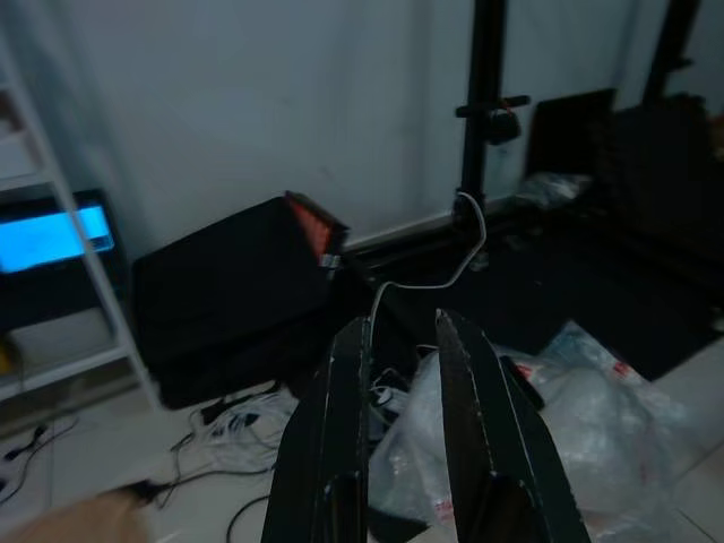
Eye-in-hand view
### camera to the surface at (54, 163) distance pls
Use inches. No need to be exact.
34 inches.

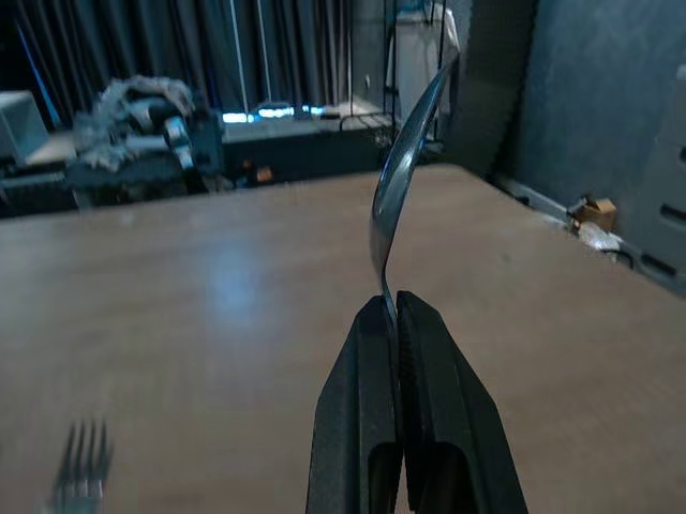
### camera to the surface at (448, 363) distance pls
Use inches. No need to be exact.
3 inches.

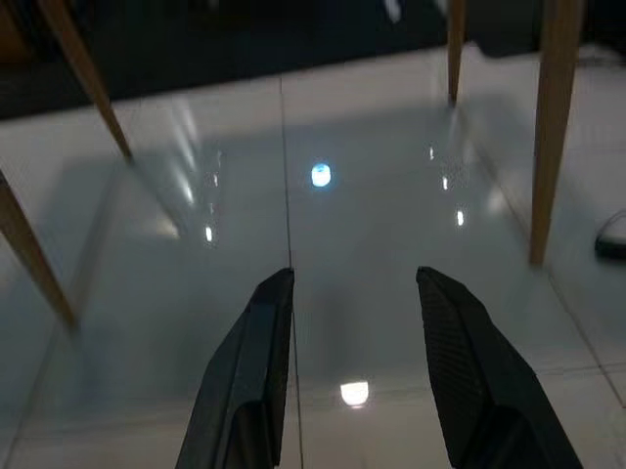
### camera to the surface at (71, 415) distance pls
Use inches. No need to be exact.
32 inches.

